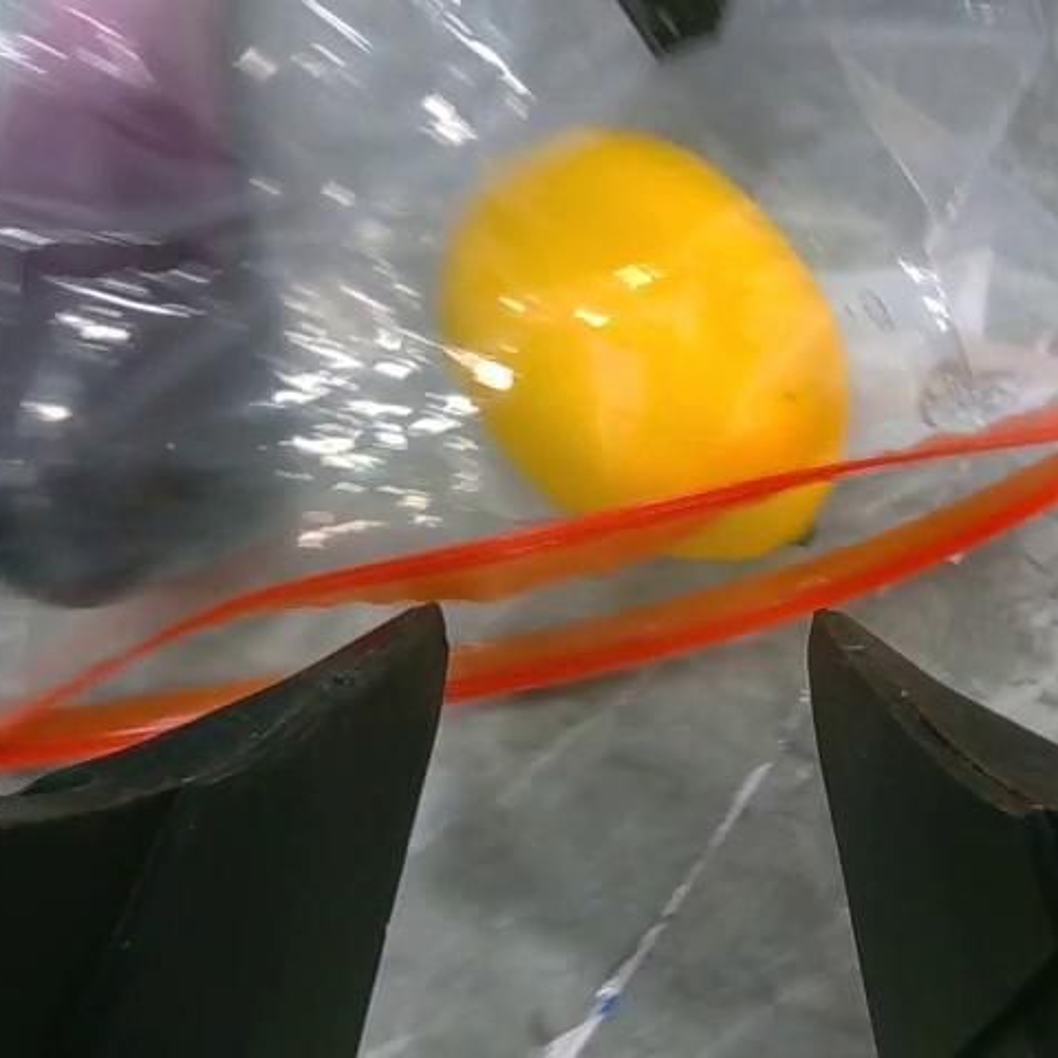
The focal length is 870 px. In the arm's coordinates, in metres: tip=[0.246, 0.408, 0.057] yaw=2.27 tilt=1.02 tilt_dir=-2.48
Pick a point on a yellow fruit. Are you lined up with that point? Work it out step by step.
Yellow fruit: pixel (649, 331)
Going straight down, the gripper lands at: (620, 636)
Error right in the picture ≈ 0.004 m
Error up in the picture ≈ 0.048 m
Picture right, in the arm's axes = (cos(yaw), sin(yaw)) = (cos(2.27), sin(2.27)) = (-0.644, 0.765)
Picture up, in the arm's axes = (-sin(yaw), cos(yaw)) = (-0.765, -0.644)
Move = error right * picture right + error up * picture up = 0.004 * (-0.644, 0.765) + 0.048 * (-0.765, -0.644) = (-0.039, -0.028) m
Target = tip + move = (0.246, 0.408) + (-0.039, -0.028) = (0.207, 0.380) m
Length of the move = sqrt((-0.039)^2 + (-0.028)^2) = 0.048 m
Lined up (within 0.02 m)? 0.048 >= 0.02, so no
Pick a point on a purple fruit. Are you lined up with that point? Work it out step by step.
Purple fruit: pixel (87, 331)
Going straight down, the gripper lands at: (620, 636)
Error right in the picture ≈ -0.110 m
Error up in the picture ≈ 0.061 m
Picture right, in the arm's axes = (cos(yaw), sin(yaw)) = (cos(2.27), sin(2.27)) = (-0.644, 0.765)
Picture up, in the arm's axes = (-sin(yaw), cos(yaw)) = (-0.765, -0.644)
Move = error right * picture right + error up * picture up = -0.110 * (-0.644, 0.765) + 0.061 * (-0.765, -0.644) = (0.024, -0.123) m
Target = tip + move = (0.246, 0.408) + (0.024, -0.123) = (0.270, 0.285) m
Length of the move = sqrt(0.024^2 + (-0.123)^2) = 0.125 m
Lined up (within 0.02 m)? 0.125 >= 0.02, so no
